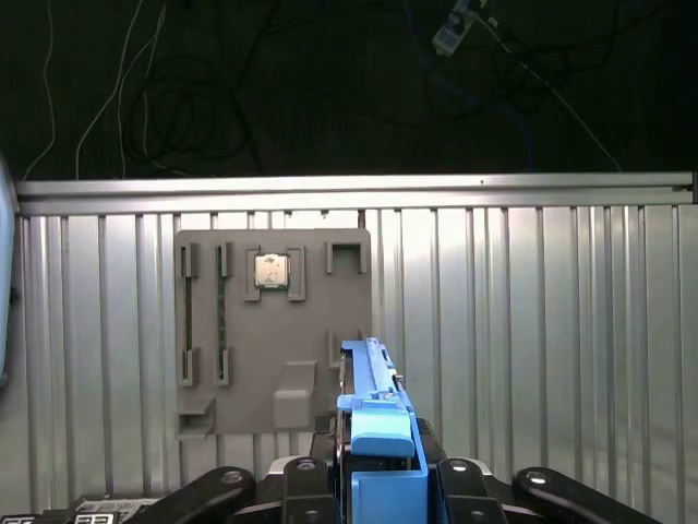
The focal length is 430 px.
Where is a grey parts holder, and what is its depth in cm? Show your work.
Pixel: (269, 300)
Edge pixels: (177, 334), (371, 332)
Size in the image = √((371 - 177)² + (334 - 332)²) = 194 px
Real size ≈ 20.4 cm
Distance = focal length × real size / size in the image = 430 × 20.4 / 194 = 45.2 cm
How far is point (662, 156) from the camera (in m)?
1.34
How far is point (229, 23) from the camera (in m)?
1.28
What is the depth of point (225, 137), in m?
1.29
